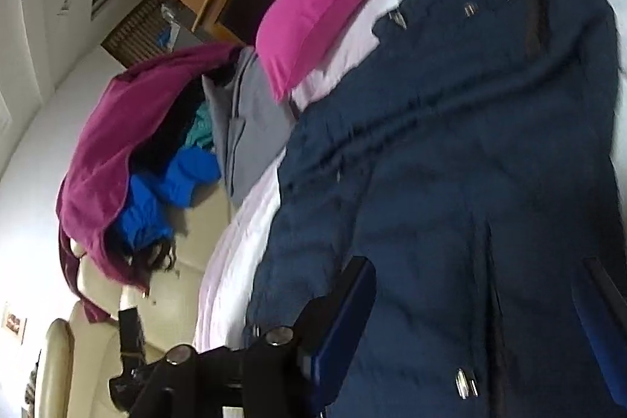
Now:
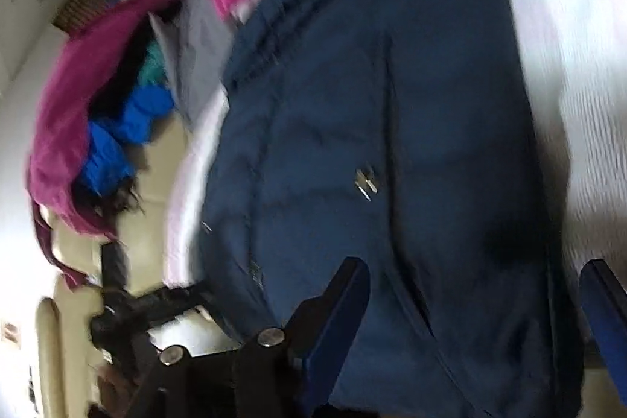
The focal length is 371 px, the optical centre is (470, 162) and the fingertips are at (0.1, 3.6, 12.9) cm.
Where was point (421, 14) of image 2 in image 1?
[526, 212]
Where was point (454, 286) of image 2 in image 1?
out of view
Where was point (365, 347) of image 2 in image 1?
out of view
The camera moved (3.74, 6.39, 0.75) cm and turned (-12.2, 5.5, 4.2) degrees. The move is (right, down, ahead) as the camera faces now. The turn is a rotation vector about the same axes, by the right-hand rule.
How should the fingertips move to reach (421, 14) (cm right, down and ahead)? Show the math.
Same point in image 1: (526, 212)
Lens distortion: too large to triangulate
Estimated depth ≈ 19.0 cm
Right of the camera ≈ -2.7 cm
Down from the camera ≈ -8.1 cm
From the fingertips = (right, down, depth) − fingertips = (-2.7, -8.1, 19.0) − (0.1, 3.6, 12.9) = (-2.8, -11.7, 6.1) cm
Between the fingers? no
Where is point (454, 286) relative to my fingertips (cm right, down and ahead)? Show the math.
Same point in image 1: out of view, so can't triangulate
Estimated depth ≈ 13.7 cm
Right of the camera ≈ -0.6 cm
Down from the camera ≈ 4.8 cm
From the fingertips = (right, down, depth) − fingertips = (-0.6, 4.8, 13.7) − (0.1, 3.6, 12.9) = (-0.7, 1.2, 0.8) cm
Between the fingers? maybe
